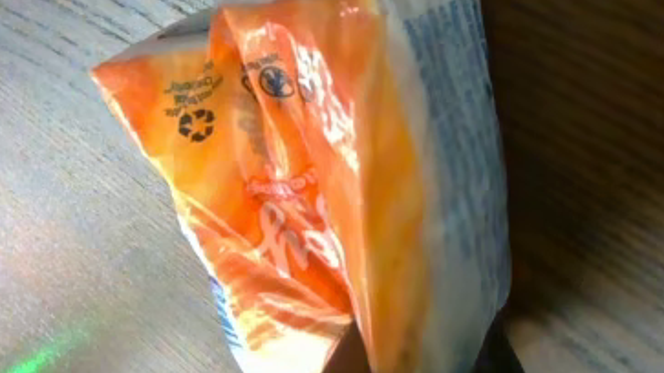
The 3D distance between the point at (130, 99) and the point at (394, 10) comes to 44mm.
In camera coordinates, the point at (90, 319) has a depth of 208mm.
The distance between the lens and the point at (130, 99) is 89mm.
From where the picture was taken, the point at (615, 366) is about 85mm away.
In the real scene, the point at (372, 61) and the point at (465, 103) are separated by 14mm, point to point.
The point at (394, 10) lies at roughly 63mm from the camera.
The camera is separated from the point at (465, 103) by 70mm.
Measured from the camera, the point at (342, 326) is 90mm away.
